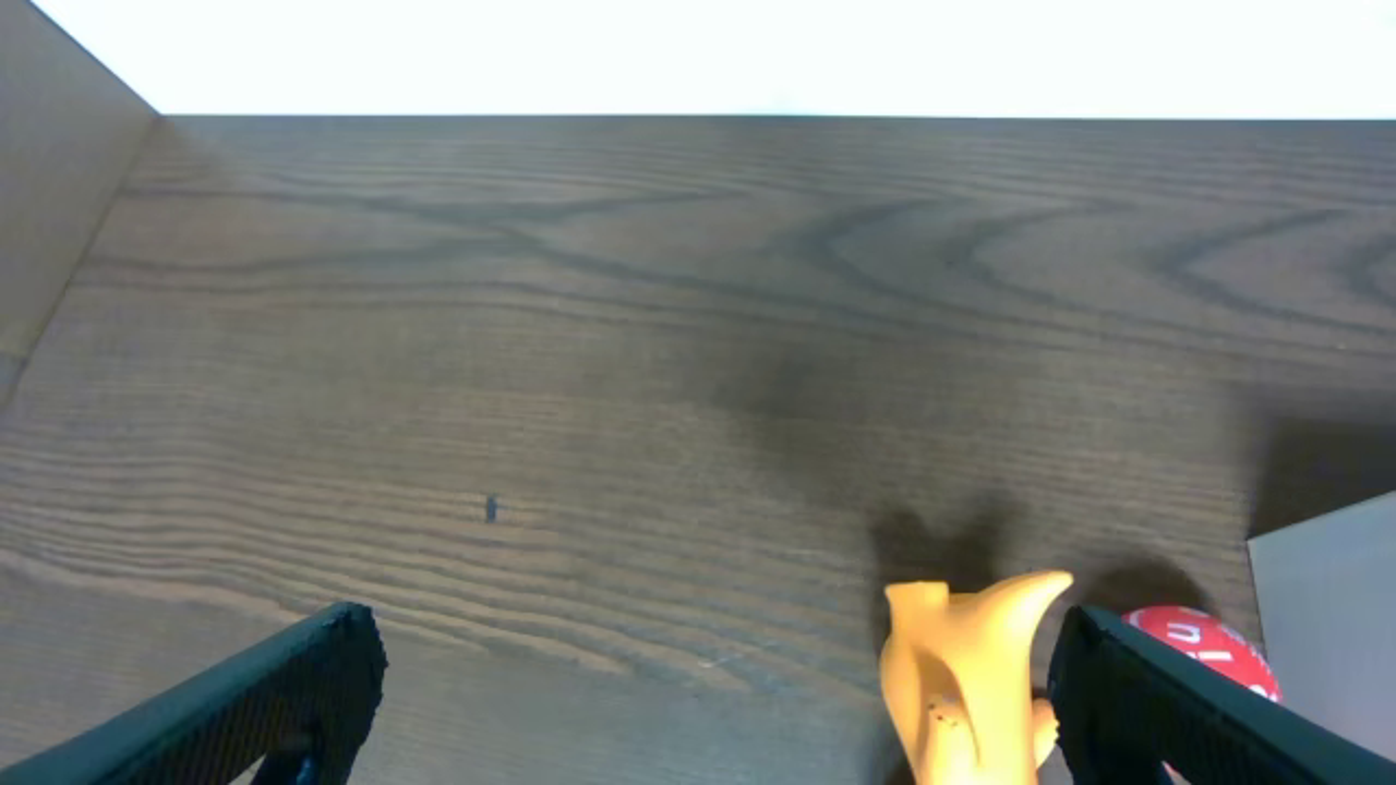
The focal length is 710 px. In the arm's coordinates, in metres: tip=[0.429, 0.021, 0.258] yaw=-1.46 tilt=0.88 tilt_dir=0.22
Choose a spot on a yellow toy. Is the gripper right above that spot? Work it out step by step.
Yellow toy: at (976, 731)
Where the gripper would land: (768, 690)
Error right in the image ~ 0.079 m
Error up in the image ~ -0.016 m
Image right, in the arm's axes = (cos(yaw), sin(yaw)) = (cos(-1.46), sin(-1.46)) = (0.111, -0.994)
Image up, in the arm's axes = (-sin(yaw), cos(yaw)) = (0.994, 0.111)
Move = error right * image right + error up * image up = 0.079 * (0.111, -0.994) + (-0.016) * (0.994, 0.111) = (-0.007, -0.080) m
Goal = tip + move = (0.429, 0.021) + (-0.007, -0.080) = (0.422, -0.059) m
Length of the move = sqrt((-0.007)**2 + (-0.080)**2) = 0.080 m
Lined up (within 0.02 m)? 0.080 >= 0.02, so no
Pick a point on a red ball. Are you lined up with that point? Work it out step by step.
Red ball: at (1181, 624)
Where the gripper would land: (768, 690)
Error right in the image ~ 0.163 m
Error up in the image ~ 0.022 m
Image right, in the arm's axes = (cos(yaw), sin(yaw)) = (cos(-1.46), sin(-1.46)) = (0.111, -0.994)
Image up, in the arm's axes = (-sin(yaw), cos(yaw)) = (0.994, 0.111)
Move = error right * image right + error up * image up = 0.163 * (0.111, -0.994) + 0.022 * (0.994, 0.111) = (0.040, -0.160) m
Goal = tip + move = (0.429, 0.021) + (0.040, -0.160) = (0.469, -0.139) m
Length of the move = sqrt(0.040**2 + (-0.160)**2) = 0.165 m
Lined up (within 0.02 m)? 0.165 >= 0.02, so no
